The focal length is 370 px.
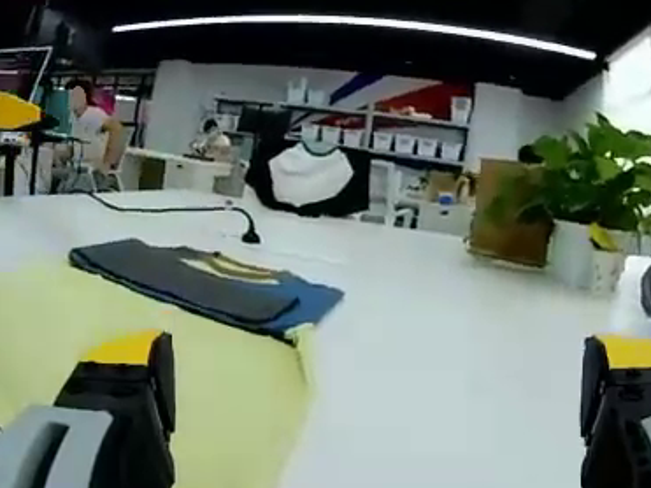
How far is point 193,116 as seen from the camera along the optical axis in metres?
5.872

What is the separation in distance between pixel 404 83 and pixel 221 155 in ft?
9.392

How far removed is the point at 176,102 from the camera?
5.930 m

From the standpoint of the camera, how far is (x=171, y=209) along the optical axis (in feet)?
2.962

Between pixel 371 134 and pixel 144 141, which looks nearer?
pixel 371 134

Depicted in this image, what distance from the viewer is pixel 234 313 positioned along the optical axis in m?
0.371

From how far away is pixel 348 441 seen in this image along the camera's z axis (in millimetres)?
215

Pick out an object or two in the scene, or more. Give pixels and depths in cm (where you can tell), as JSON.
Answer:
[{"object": "yellow-green template", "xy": [50, 323]}, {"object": "white table", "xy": [488, 350], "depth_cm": 35.7}]

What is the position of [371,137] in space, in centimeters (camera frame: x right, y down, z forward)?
(64.7, -152.5, 514.6)

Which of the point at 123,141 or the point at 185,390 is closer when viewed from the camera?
the point at 185,390

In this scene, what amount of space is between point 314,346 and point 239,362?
3.07 inches

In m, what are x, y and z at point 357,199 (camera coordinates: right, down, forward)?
(0.109, -0.156, 1.279)

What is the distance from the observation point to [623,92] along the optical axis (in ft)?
8.661

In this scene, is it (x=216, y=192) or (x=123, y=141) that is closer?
(x=123, y=141)

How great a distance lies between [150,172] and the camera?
155.57 inches

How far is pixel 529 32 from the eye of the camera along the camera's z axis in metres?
2.938

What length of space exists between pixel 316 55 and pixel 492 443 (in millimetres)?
5875

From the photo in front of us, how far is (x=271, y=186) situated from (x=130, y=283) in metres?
0.971
